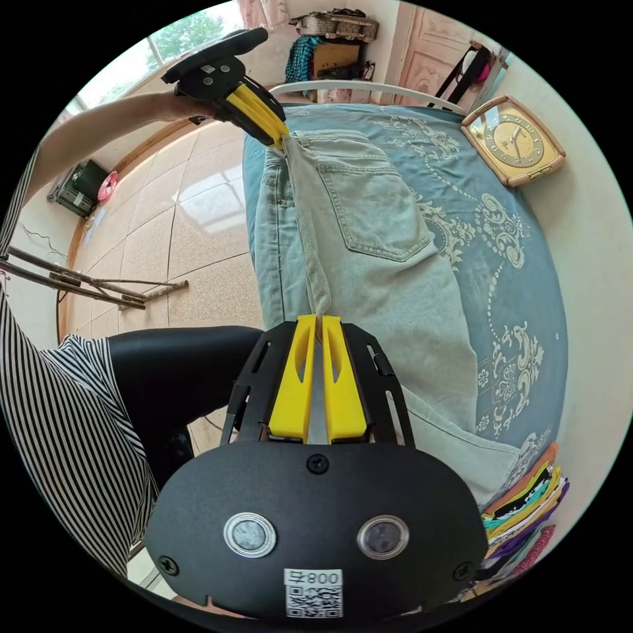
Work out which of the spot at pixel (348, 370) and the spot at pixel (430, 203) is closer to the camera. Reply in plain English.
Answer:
The closer one is the spot at pixel (348, 370).
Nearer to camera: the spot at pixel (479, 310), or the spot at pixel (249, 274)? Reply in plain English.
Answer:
Going with the spot at pixel (479, 310).
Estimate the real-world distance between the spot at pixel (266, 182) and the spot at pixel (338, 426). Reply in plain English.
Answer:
Roughly 0.368m in a straight line.
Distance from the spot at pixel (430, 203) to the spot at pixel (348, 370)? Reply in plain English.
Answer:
0.404m or so.
